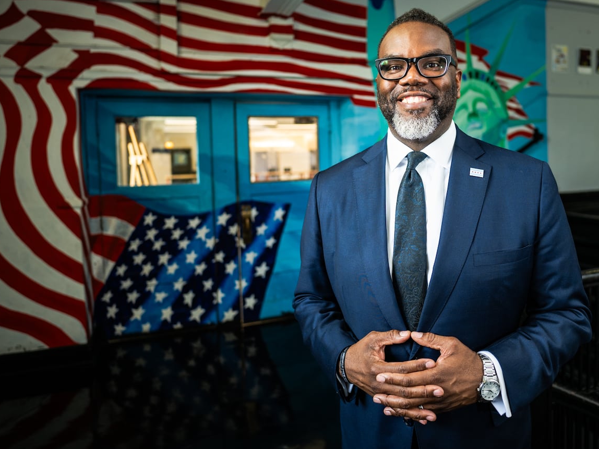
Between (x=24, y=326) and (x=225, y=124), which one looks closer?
(x=24, y=326)

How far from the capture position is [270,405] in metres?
3.10

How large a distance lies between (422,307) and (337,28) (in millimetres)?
4109

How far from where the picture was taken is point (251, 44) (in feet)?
14.5

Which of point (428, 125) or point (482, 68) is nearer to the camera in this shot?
point (428, 125)

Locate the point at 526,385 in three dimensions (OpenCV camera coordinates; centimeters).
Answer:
(49, 35, 102)

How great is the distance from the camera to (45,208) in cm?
389

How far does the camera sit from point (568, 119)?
6079 mm

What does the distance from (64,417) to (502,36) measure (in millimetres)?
6037

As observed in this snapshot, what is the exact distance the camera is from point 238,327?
15.4 feet

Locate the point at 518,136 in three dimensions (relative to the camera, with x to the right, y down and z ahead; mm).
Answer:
(2781, -1114, 5947)

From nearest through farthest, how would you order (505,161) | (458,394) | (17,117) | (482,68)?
(458,394)
(505,161)
(17,117)
(482,68)

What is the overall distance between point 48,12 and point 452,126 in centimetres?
373

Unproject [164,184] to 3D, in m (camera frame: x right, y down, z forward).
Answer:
(-1.23, -0.37, 4.54)

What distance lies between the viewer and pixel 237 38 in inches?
172

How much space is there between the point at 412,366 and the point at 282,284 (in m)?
3.88

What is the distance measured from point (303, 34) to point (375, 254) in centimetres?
387

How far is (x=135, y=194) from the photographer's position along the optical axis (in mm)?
4424

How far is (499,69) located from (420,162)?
216 inches

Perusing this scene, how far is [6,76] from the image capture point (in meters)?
3.77

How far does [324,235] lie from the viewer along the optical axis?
1300 mm

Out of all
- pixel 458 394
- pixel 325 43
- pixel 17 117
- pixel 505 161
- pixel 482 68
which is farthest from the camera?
pixel 482 68

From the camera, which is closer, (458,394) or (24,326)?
(458,394)
